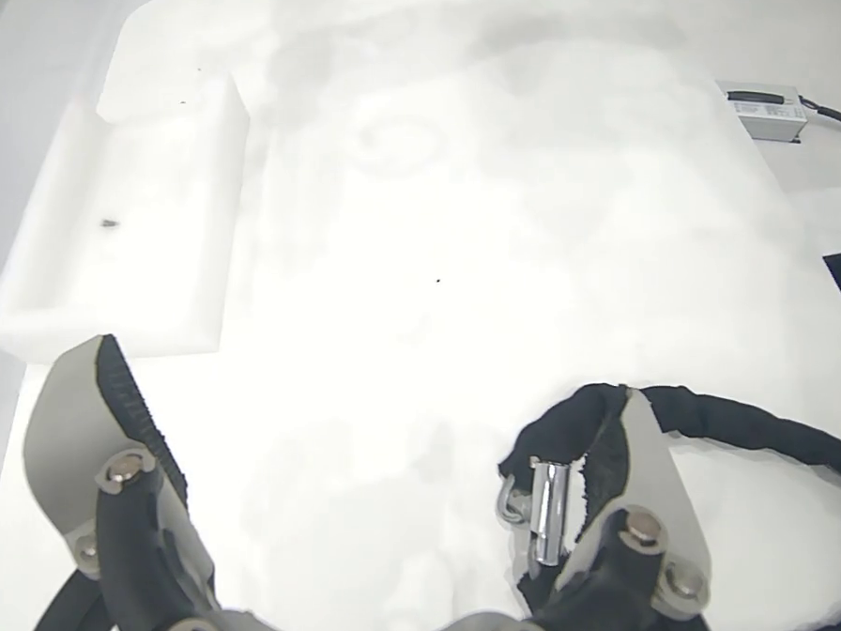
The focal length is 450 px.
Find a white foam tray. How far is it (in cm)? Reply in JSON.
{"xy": [116, 248], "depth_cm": 36.4}
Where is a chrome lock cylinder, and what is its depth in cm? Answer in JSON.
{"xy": [548, 510], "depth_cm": 22.6}
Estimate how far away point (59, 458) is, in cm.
8.8
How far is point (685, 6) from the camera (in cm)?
137.4
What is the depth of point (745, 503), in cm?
24.0
